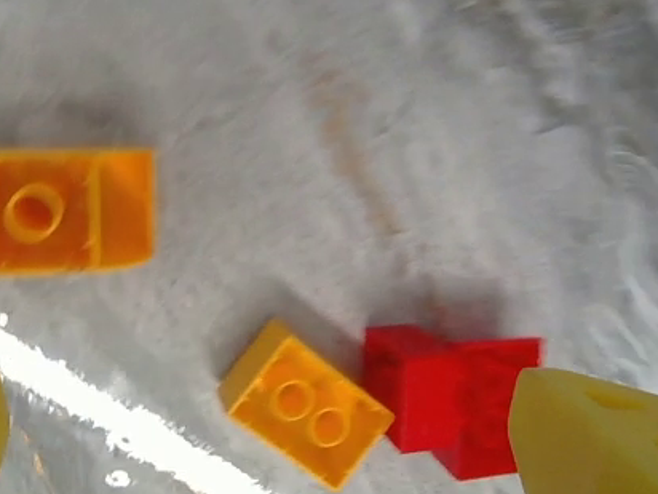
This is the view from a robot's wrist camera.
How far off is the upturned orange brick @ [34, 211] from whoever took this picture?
Its depth is about 16.0 centimetres.

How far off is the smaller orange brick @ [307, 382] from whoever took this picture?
Its depth is about 20.0 centimetres.

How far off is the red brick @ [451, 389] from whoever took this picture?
Its depth is about 19.9 centimetres.

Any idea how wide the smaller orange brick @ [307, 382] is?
Looks like 3.2 centimetres.

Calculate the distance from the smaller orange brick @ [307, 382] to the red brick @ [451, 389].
Best guess: 4.6 centimetres.

